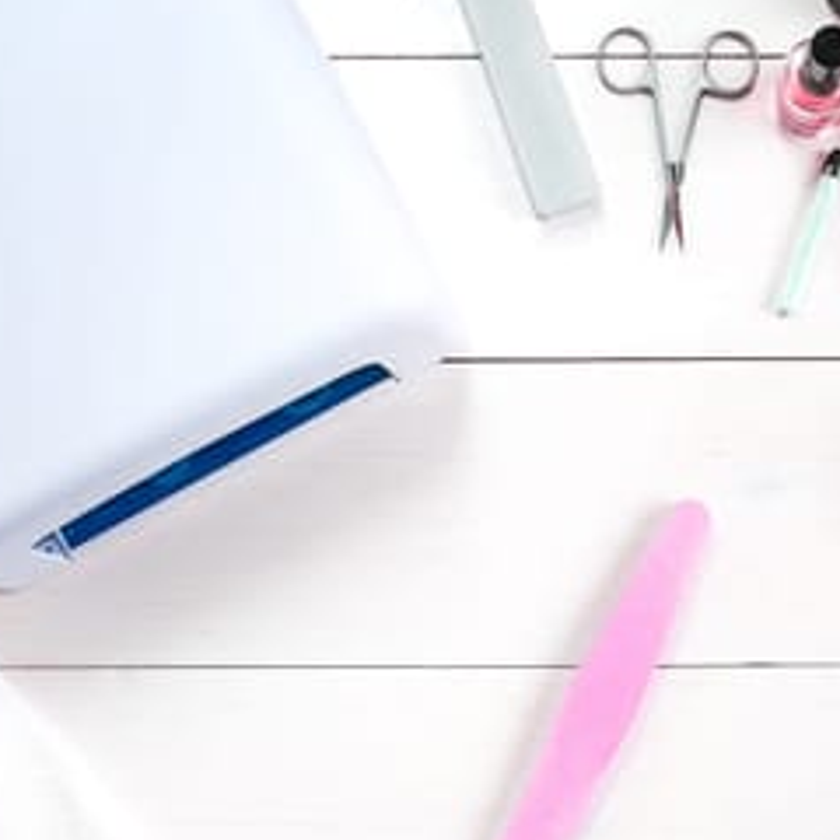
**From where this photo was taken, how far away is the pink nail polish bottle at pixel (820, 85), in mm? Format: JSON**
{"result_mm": 780}

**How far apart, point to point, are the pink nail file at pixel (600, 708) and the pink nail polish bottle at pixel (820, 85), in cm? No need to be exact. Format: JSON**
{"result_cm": 25}

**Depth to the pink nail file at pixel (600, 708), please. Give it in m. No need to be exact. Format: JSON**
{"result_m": 0.79}

